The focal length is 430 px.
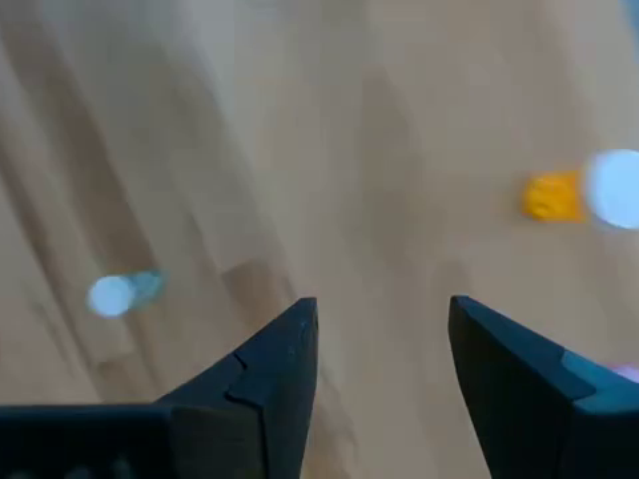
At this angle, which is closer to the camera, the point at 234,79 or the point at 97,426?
the point at 97,426

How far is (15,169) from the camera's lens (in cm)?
35.8

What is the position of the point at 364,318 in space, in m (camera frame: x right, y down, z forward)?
(0.022, 0.038, 0.206)

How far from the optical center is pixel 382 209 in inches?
7.98

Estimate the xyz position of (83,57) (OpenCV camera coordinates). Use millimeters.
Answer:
(-186, -144, 352)

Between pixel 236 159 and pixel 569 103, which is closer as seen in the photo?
pixel 569 103

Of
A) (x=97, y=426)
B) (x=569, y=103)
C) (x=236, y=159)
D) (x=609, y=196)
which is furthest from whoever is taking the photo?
(x=236, y=159)

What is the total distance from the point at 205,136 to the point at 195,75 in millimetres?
49

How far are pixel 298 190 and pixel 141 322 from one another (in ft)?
0.737

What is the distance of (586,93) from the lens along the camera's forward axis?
196 millimetres

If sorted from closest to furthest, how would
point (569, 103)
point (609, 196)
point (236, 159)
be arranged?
point (609, 196) < point (569, 103) < point (236, 159)

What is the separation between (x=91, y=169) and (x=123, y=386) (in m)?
0.178

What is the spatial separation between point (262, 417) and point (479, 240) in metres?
0.167

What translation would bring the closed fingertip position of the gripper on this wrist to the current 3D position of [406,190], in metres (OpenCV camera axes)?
(0.023, -0.042, 0.094)

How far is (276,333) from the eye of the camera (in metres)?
0.083

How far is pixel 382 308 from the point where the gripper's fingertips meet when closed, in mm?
99

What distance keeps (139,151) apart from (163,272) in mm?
99

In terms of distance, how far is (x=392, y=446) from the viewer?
20.9 centimetres

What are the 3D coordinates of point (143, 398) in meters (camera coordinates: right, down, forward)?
(-0.144, 0.131, 0.363)

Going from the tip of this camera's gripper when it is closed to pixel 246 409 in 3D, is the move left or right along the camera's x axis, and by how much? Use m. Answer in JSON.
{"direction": "left", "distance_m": 0.027}

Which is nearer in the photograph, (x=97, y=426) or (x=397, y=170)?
(x=97, y=426)

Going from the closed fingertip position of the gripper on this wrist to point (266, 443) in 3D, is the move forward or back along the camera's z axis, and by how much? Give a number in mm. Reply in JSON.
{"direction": "back", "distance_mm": 48}

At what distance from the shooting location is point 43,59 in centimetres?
35.3

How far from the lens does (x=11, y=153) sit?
0.357 metres

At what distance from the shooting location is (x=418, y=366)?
20.6cm

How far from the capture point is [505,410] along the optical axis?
0.075 m

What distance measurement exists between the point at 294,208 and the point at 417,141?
6.5 cm
